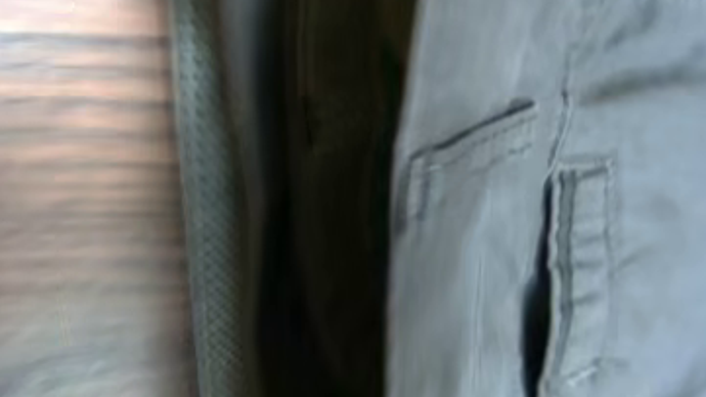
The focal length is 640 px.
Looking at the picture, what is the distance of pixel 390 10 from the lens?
128 millimetres

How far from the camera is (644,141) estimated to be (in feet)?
0.707

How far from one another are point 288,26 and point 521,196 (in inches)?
3.68

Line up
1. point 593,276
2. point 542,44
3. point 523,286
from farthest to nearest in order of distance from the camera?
point 593,276 → point 523,286 → point 542,44

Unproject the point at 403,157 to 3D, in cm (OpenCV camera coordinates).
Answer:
(1.1, -0.9, 14.2)

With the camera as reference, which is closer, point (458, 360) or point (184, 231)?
point (184, 231)

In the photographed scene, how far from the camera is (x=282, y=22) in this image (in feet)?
0.389

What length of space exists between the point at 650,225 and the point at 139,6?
197 millimetres

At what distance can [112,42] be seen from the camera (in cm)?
10.4

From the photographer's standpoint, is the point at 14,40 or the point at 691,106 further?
the point at 691,106

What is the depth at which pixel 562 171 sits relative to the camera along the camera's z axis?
0.632ft

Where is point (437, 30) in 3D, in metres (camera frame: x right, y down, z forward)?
(0.018, -0.036, 0.137)

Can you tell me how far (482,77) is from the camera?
0.154 m

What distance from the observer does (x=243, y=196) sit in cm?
12.7

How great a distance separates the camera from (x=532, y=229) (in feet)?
0.634

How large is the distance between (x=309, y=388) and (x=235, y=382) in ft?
0.066

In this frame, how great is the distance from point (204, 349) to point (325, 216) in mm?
39

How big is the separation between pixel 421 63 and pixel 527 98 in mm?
46

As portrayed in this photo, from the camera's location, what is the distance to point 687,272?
0.265 m

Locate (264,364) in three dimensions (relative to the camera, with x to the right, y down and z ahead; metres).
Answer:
(-0.020, 0.038, 0.144)

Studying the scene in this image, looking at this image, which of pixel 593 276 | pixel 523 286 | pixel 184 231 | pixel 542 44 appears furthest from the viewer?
pixel 593 276

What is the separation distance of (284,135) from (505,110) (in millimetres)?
66

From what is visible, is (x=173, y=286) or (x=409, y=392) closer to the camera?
(x=173, y=286)
